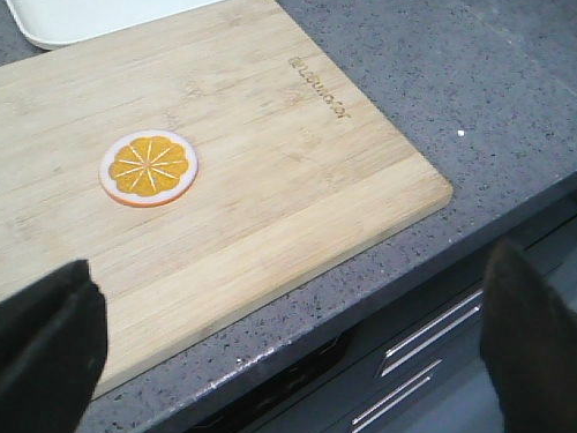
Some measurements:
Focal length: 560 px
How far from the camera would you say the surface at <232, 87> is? About 39.1 cm.
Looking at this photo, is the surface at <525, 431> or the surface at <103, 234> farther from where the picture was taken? The surface at <103, 234>.
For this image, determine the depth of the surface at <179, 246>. About 32.0 cm.
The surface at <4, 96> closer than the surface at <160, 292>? No.
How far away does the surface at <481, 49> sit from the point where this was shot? About 45.0 cm.
